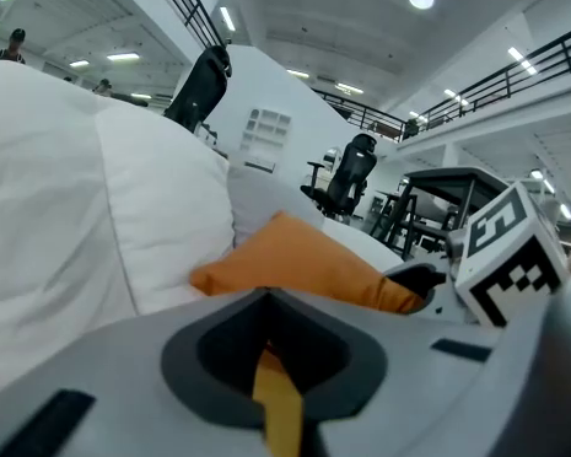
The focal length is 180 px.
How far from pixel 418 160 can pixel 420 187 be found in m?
5.834

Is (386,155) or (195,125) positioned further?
(386,155)

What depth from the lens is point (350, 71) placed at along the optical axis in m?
5.848

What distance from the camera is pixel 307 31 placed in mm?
4275

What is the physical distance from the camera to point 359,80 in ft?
20.394

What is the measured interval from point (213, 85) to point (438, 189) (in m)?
1.609

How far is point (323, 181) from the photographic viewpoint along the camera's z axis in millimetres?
3767

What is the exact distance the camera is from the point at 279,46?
208.92 inches

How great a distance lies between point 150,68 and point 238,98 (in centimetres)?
274.5

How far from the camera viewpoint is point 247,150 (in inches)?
150.38

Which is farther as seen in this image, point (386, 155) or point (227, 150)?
point (386, 155)

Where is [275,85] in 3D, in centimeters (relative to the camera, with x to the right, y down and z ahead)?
(-18.0, -329.9, 350.5)

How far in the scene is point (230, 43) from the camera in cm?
343.0

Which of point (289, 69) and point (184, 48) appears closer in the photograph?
point (184, 48)

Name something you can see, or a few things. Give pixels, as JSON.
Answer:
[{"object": "pillow", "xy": [297, 264]}]

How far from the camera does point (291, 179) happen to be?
4044 millimetres

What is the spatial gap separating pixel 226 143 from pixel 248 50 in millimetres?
2573

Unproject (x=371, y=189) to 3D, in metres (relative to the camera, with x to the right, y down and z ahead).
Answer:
(3.008, -1.275, 6.083)
